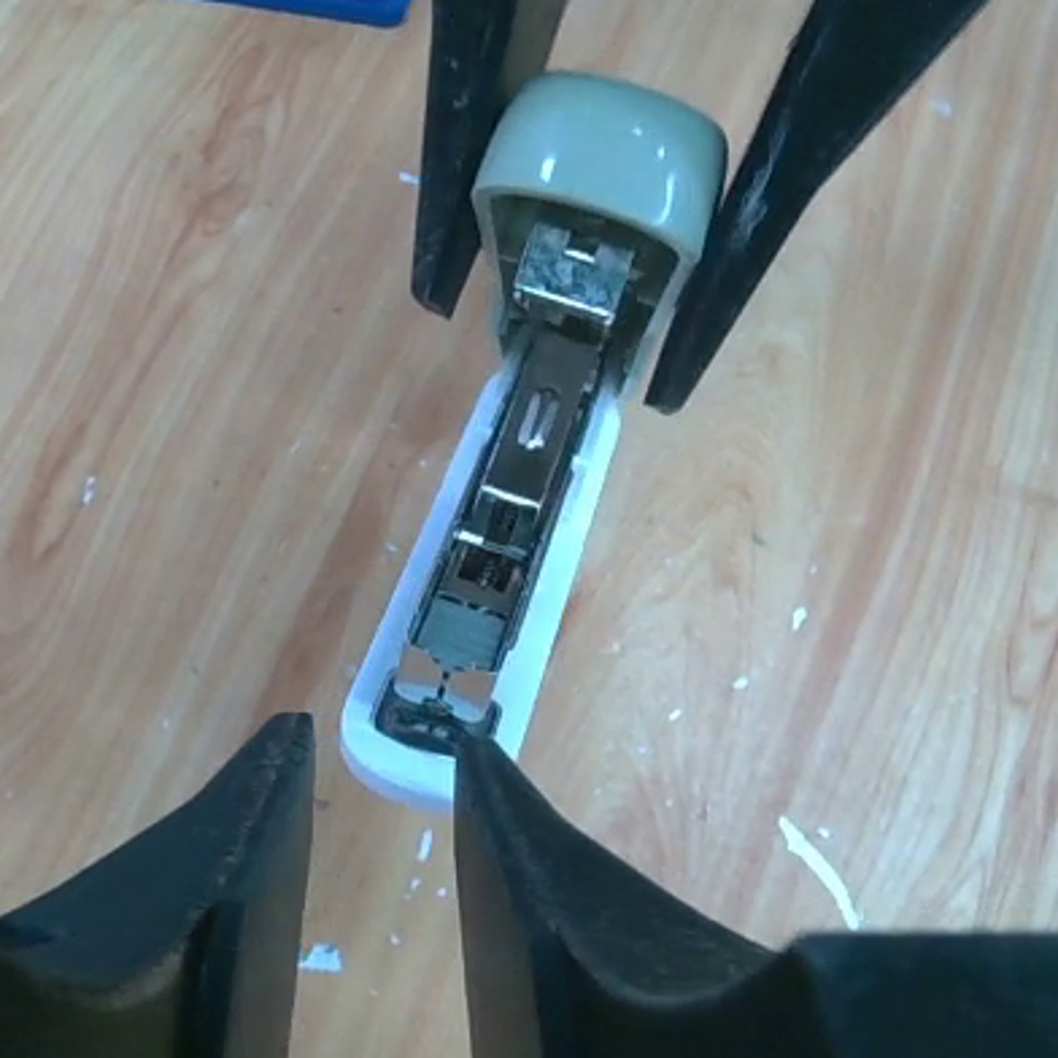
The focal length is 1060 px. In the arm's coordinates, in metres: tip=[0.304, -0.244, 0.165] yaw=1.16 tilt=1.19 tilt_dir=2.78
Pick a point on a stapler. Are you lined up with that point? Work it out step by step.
Stapler: pixel (578, 182)
Where the gripper would land if lowered straight down: (394, 773)
Error right in the picture ≈ 0.028 m
Error up in the picture ≈ 0.055 m
Picture right, in the arm's axes = (cos(yaw), sin(yaw)) = (cos(1.16), sin(1.16)) = (0.399, 0.917)
Picture up, in the arm's axes = (-sin(yaw), cos(yaw)) = (-0.917, 0.399)
Move = error right × picture right + error up × picture up = 0.028 × (0.399, 0.917) + 0.055 × (-0.917, 0.399) = (-0.039, 0.048) m
Goal = tip + move = (0.304, -0.244) + (-0.039, 0.048) = (0.265, -0.196) m
Length of the move = √((-0.039)² + 0.048²) = 0.062 m
Lined up (within 0.02 m)? 0.062 ≥ 0.02, so no
